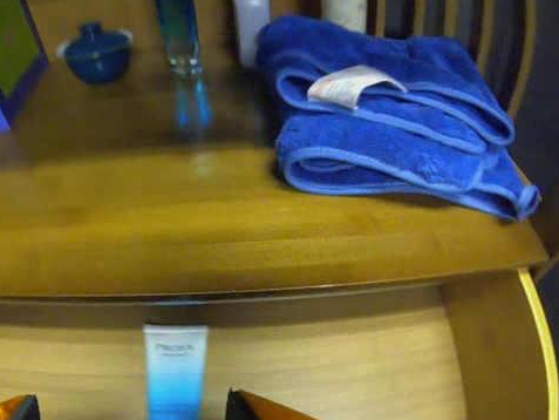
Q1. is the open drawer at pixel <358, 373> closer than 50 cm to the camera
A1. yes

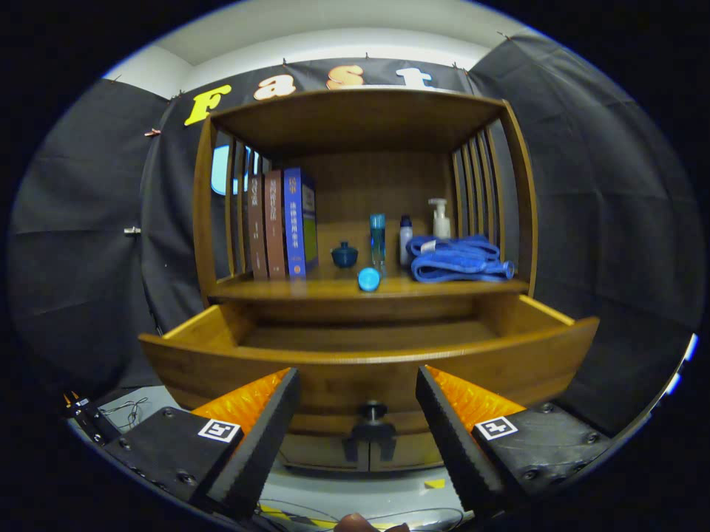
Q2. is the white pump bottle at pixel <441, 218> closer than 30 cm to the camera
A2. no

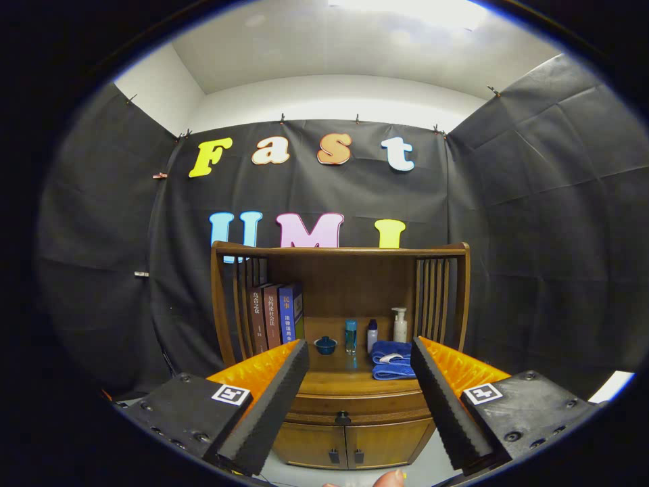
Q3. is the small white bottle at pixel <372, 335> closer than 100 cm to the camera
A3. yes

